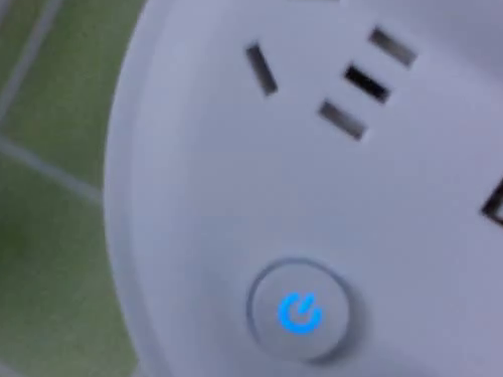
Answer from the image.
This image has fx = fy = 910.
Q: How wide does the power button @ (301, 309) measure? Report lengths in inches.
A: 0.6 inches
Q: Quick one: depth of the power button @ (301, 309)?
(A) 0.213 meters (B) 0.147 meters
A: (B)
